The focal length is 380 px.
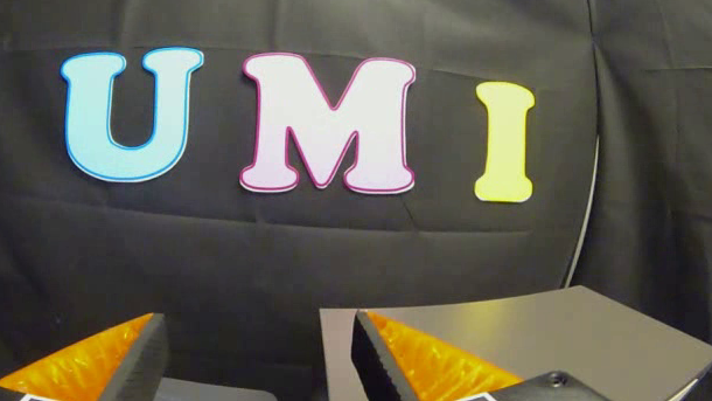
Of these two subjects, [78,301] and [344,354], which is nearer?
[344,354]

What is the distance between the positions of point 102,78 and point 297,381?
0.878 metres

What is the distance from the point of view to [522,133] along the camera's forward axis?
829 mm

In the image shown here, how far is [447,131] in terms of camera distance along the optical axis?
0.789m

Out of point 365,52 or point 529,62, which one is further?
point 529,62

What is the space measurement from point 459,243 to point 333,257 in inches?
10.93

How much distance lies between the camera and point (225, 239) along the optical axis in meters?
0.716

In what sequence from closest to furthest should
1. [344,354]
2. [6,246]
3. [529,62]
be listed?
1. [344,354]
2. [6,246]
3. [529,62]

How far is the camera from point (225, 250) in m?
0.718

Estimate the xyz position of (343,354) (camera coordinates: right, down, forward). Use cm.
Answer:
(-0.4, 15.9, 32.0)

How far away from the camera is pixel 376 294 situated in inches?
31.04

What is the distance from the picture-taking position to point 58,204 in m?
0.629

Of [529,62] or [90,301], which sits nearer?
[90,301]

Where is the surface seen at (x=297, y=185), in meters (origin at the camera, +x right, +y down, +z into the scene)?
(-0.114, -0.033, 0.737)

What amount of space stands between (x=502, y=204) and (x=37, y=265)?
1063mm

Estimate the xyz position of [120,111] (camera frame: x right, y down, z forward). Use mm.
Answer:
(-469, -204, 647)

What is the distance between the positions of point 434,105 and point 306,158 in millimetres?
302

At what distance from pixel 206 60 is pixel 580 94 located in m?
0.938

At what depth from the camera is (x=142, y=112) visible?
658 millimetres

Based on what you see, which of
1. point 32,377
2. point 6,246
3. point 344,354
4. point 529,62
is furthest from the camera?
point 529,62

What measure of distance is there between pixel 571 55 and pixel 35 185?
1.376 meters

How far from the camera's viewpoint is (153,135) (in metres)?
0.667

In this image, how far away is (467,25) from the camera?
31.06 inches
